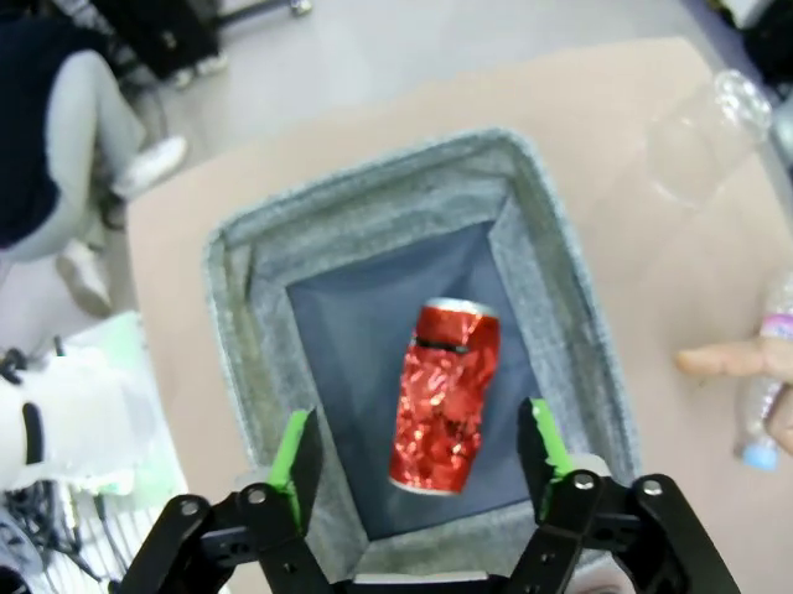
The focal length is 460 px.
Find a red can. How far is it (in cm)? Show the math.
Location: (444, 395)
Endpoints: (427, 493), (461, 301)
Size in pixels = sqrt((461 - 427)^2 + (493 - 301)^2) = 195 px
Real size ≈ 12.3 cm
Depth = focal length * real size / size in pixels = 460 * 12.3 / 195 = 29.0 cm
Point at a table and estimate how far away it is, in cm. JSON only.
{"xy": [618, 110], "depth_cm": 34.5}
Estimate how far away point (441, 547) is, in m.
0.299
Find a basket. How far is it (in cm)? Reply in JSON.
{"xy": [358, 198], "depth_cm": 31.4}
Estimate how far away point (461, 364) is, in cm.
28.4
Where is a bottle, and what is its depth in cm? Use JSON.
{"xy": [758, 407], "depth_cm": 27.7}
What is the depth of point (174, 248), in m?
0.362
